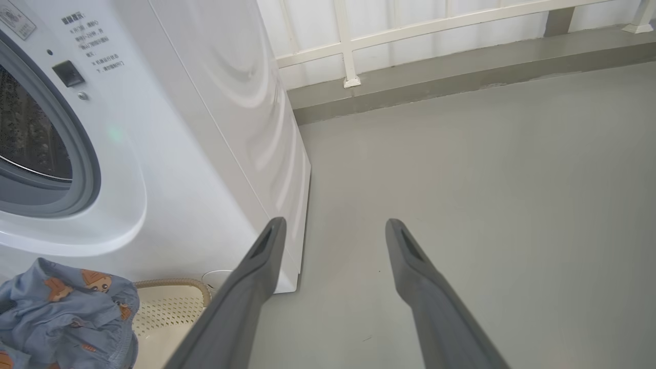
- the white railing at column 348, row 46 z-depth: 86.7 cm
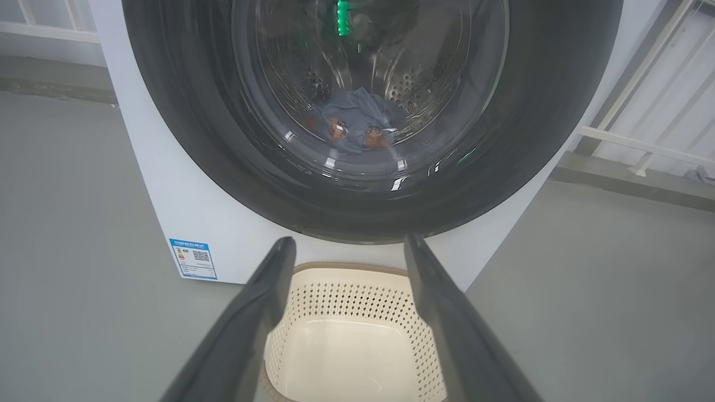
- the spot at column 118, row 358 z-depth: 39.6 cm
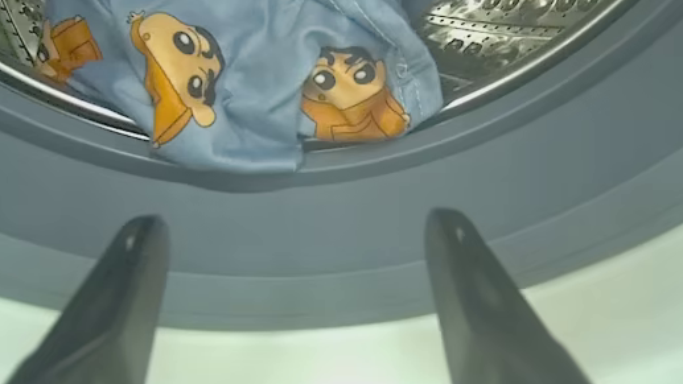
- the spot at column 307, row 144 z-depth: 22.8 cm
